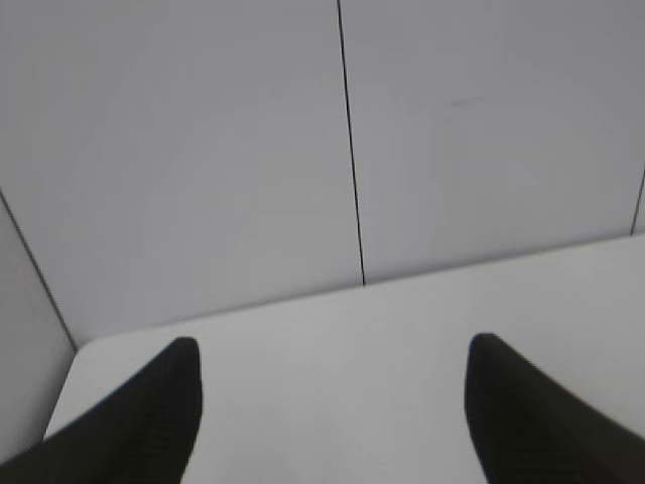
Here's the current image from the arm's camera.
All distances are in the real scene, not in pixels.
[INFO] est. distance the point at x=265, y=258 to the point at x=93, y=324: 9 in
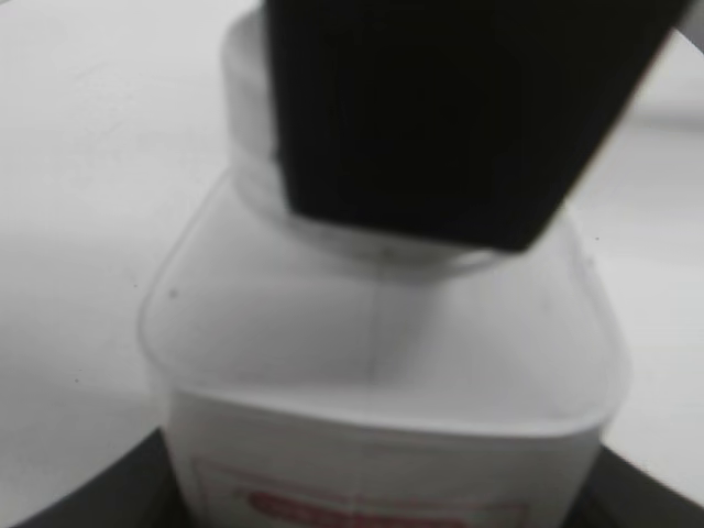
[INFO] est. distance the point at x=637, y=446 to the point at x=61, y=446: 6 in
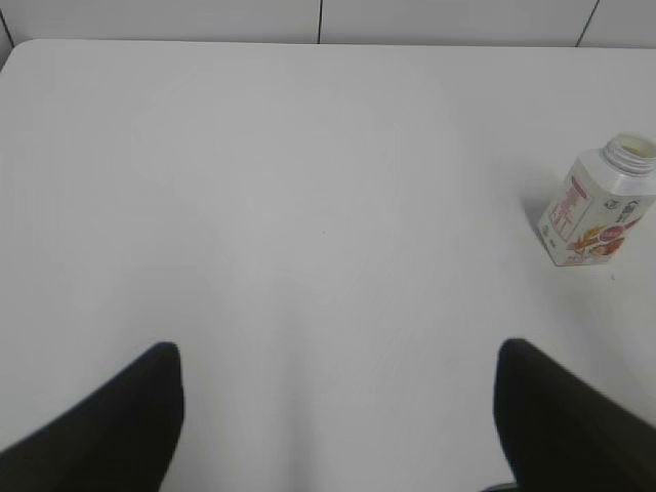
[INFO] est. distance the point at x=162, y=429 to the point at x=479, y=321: 12 in
